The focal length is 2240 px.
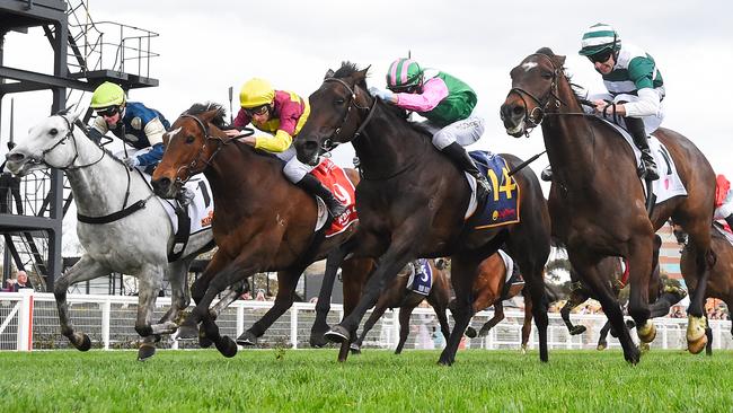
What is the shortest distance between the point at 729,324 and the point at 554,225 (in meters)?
35.7

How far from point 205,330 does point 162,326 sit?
1.11 m

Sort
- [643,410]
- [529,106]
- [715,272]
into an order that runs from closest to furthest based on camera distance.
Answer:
[643,410] → [529,106] → [715,272]

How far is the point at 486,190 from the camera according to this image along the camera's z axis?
56.5ft

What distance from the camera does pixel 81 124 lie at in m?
19.4

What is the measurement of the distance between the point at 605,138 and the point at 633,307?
1.39m

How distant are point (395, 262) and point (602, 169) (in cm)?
186

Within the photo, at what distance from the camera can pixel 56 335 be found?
104 ft

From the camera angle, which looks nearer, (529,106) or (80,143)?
(529,106)

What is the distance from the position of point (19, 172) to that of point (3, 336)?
13.1m

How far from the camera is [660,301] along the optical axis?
22.7 metres

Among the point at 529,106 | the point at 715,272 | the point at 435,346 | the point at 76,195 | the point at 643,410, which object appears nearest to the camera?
the point at 643,410

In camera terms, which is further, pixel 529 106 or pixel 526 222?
pixel 526 222

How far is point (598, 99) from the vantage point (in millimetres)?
17234

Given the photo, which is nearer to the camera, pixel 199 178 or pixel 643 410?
pixel 643 410

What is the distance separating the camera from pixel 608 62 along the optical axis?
57.0ft

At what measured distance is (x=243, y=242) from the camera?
17.3 meters

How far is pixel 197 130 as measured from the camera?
16969 mm

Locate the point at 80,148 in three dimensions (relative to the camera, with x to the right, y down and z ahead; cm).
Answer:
(-237, -48, 1856)

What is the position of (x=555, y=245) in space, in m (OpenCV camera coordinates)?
(2.29, 0.47, 27.14)

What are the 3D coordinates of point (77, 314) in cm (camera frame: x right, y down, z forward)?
(-420, 157, 3250)

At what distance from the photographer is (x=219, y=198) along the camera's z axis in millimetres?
17453

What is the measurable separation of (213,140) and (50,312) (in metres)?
15.1
